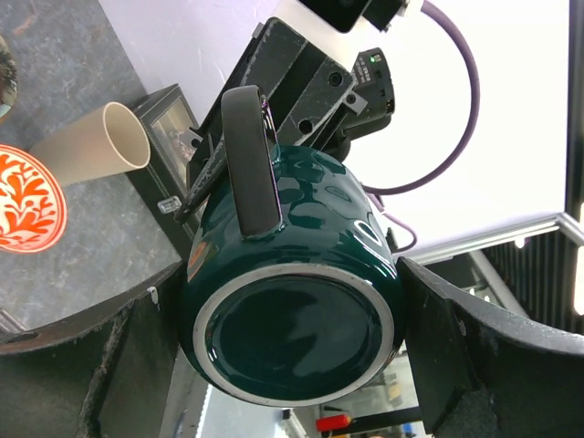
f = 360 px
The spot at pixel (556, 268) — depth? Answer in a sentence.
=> From the viewpoint of this photo, the spot at pixel (556, 268) is 3353 mm away.
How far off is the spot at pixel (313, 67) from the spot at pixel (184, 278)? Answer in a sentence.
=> The straight-line distance between the spot at pixel (184, 278) and the spot at pixel (313, 67) is 137 mm.
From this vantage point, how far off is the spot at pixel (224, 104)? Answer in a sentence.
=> Looking through the camera, the spot at pixel (224, 104) is about 122 mm away.
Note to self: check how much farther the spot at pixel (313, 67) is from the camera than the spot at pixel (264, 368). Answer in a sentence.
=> The distance from the camera to the spot at pixel (313, 67) exceeds that to the spot at pixel (264, 368) by 74 mm.
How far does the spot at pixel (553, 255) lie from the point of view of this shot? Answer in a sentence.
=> The estimated depth of the spot at pixel (553, 255) from the camera is 3381 mm.
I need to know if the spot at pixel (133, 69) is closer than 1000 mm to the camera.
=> Yes.
